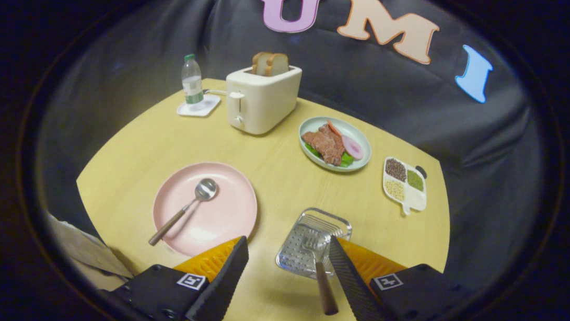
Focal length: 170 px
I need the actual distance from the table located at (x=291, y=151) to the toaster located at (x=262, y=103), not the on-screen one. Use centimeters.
About 14.7 centimetres.
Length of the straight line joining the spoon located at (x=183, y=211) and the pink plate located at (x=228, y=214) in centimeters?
About 8.5 centimetres.
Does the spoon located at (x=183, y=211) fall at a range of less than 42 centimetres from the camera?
Yes.
